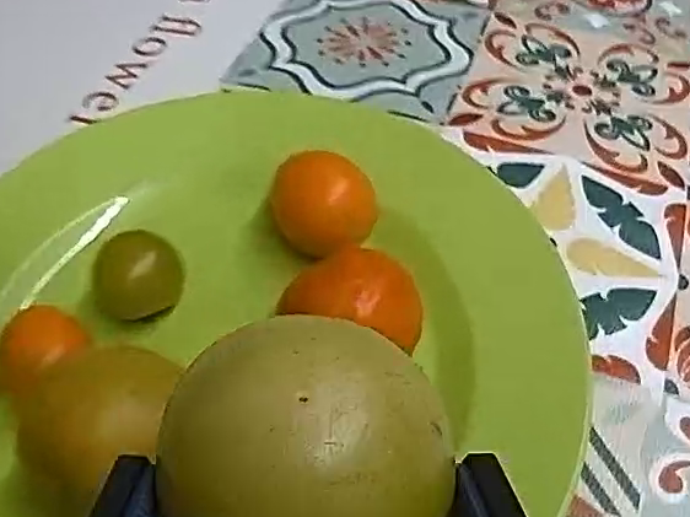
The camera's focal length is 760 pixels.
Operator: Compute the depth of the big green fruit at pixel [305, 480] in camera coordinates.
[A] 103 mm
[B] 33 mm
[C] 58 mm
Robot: A
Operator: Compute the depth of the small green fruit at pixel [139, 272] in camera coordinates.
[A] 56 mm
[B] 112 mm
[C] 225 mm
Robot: C
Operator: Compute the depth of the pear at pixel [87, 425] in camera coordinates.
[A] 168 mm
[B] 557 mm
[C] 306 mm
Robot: A
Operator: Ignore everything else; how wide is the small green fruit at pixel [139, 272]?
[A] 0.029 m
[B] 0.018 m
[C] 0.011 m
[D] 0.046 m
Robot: A
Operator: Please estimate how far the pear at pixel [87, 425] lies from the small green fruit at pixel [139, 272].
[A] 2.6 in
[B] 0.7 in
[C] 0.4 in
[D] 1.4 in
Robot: A
